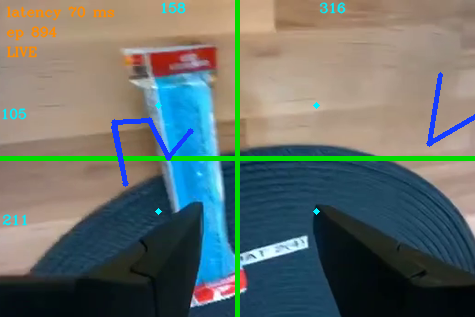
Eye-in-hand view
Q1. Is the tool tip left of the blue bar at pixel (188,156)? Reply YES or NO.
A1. NO

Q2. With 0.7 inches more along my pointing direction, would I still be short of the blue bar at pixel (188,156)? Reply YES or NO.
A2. YES

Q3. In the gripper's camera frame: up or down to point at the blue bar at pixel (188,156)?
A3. Up.

